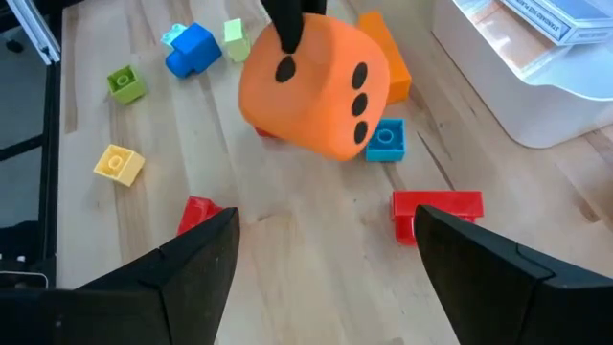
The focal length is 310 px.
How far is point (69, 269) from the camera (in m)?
0.288
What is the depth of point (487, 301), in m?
0.072
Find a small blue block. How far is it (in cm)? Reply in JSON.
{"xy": [385, 141], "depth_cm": 26.5}
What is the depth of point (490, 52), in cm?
24.7
